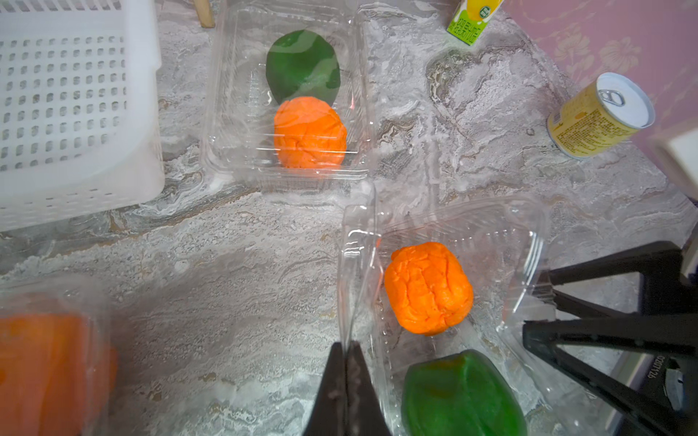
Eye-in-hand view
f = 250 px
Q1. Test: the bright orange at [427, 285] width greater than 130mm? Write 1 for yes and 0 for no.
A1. 0

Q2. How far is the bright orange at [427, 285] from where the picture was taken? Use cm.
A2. about 17.8cm

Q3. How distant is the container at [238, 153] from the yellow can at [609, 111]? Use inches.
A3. about 15.9in

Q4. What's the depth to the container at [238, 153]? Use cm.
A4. about 24.1cm

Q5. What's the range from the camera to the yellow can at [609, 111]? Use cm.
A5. about 27.2cm

